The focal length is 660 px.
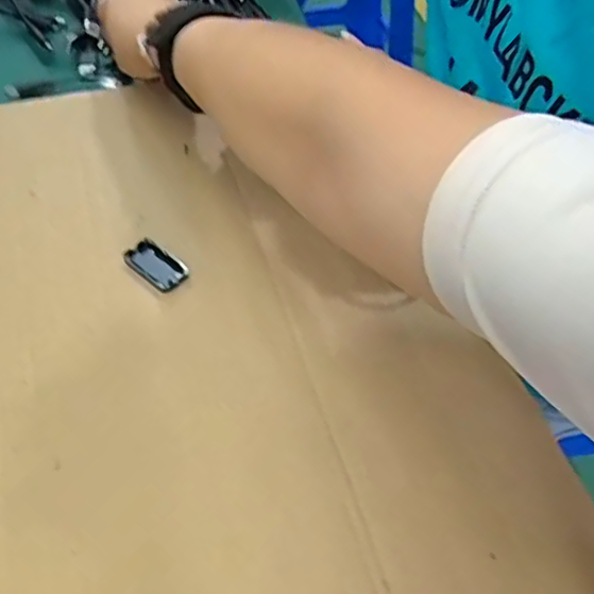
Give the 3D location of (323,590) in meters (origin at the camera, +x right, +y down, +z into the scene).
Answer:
(0.012, 0.134, 0.299)

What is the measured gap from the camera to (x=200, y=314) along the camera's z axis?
40.0 cm

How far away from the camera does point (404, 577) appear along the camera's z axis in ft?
0.994

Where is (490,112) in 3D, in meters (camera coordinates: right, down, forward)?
(0.072, -0.069, 0.246)

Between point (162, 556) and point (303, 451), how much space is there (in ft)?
0.278

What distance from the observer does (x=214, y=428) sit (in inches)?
13.84

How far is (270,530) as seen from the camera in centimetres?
31.6

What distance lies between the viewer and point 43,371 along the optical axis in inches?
14.62

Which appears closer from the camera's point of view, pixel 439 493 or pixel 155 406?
pixel 439 493

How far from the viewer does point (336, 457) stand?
1.104 ft

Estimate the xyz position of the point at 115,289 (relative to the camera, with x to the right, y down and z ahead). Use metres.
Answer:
(-0.112, -0.004, 0.408)

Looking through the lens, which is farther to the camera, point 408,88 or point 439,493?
point 439,493

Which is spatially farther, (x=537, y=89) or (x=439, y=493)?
(x=537, y=89)

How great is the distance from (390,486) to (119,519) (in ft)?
0.439

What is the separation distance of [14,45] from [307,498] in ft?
1.686

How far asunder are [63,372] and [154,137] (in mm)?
202

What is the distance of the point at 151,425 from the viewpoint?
354 millimetres

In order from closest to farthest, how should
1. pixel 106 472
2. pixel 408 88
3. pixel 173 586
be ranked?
pixel 408 88, pixel 173 586, pixel 106 472

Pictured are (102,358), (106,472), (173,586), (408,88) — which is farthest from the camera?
(102,358)

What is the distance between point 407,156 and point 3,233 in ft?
0.981

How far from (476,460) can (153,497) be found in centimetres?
16.2

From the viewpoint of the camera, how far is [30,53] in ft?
2.021

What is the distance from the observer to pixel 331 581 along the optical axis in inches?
11.86
